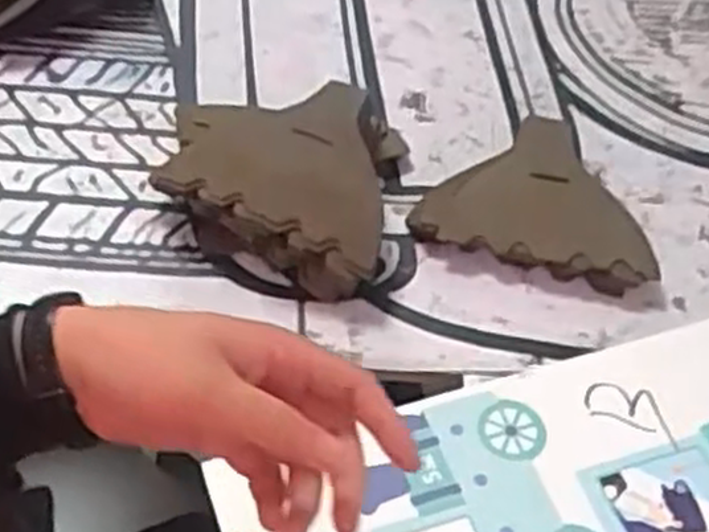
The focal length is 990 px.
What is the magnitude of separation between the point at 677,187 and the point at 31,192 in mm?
480

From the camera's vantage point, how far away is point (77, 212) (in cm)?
68.3

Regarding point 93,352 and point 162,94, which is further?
point 162,94

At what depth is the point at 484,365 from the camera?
634 mm

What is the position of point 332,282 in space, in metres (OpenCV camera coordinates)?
(-0.015, 0.011, 0.643)

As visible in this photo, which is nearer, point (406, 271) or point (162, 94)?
point (406, 271)

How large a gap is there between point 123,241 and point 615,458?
1.137 feet

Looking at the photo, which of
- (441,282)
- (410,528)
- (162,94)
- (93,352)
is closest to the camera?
(93,352)

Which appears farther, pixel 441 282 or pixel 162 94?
pixel 162 94

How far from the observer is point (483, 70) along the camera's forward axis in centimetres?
83.7

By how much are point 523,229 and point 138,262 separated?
26.1 cm

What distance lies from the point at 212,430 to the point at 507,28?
572mm

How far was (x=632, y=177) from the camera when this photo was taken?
2.528ft

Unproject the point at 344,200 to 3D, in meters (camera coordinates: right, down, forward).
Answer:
(-0.007, -0.042, 0.644)

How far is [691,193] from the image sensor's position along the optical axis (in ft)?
2.518

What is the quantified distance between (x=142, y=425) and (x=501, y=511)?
0.225 meters

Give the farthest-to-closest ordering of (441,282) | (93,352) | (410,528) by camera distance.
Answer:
(441,282), (410,528), (93,352)

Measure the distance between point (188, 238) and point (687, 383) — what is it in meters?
0.336

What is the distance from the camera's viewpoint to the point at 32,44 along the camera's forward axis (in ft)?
2.604

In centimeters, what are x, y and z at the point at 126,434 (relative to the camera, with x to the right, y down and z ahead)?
(-10.7, 7.9, 45.7)

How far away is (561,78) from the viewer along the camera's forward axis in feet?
2.778

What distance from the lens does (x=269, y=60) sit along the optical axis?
83.1 cm

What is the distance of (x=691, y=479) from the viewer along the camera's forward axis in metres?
0.584
